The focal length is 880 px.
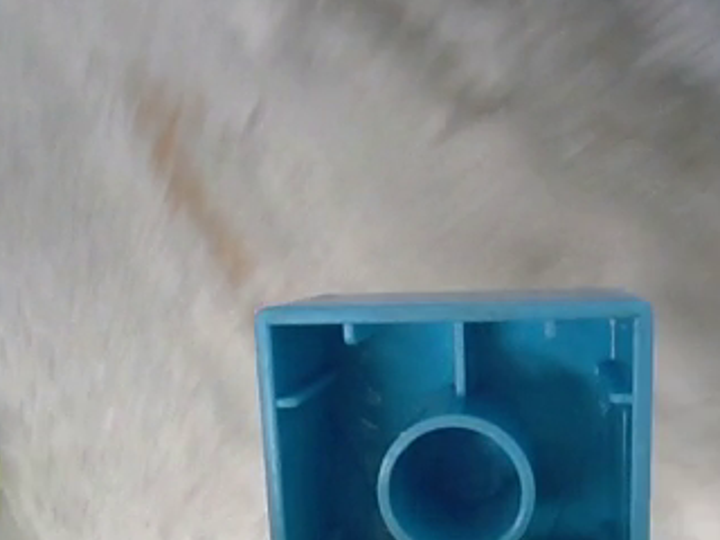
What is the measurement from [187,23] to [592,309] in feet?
0.736

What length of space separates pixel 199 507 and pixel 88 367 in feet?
0.167

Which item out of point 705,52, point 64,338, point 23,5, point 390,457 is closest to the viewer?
point 390,457

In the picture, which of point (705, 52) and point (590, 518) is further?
point (705, 52)

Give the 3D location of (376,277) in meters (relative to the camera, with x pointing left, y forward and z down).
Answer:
(-0.005, 0.241, 0.002)

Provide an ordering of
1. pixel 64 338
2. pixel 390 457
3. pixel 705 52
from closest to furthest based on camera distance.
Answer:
pixel 390 457 → pixel 705 52 → pixel 64 338

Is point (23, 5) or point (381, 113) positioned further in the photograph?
point (23, 5)

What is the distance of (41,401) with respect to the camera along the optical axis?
25.4 cm

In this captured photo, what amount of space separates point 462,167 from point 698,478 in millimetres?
103

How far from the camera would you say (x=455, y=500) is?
0.256ft

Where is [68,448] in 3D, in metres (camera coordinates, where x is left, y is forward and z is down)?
(0.080, 0.249, 0.050)

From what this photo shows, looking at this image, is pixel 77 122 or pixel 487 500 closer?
pixel 487 500

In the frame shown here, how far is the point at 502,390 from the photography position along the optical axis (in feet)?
0.257

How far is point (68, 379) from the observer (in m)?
0.253

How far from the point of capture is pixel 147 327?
0.252 meters

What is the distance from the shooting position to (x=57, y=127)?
0.271m

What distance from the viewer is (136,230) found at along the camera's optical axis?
0.259m

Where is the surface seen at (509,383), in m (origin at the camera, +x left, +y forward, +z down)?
(-0.014, 0.078, 0.010)

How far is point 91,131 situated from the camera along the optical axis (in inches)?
10.56

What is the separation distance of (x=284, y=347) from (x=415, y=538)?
0.063 ft

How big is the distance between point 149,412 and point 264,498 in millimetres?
40

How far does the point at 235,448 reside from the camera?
23.9 cm

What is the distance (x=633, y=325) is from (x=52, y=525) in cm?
21.8
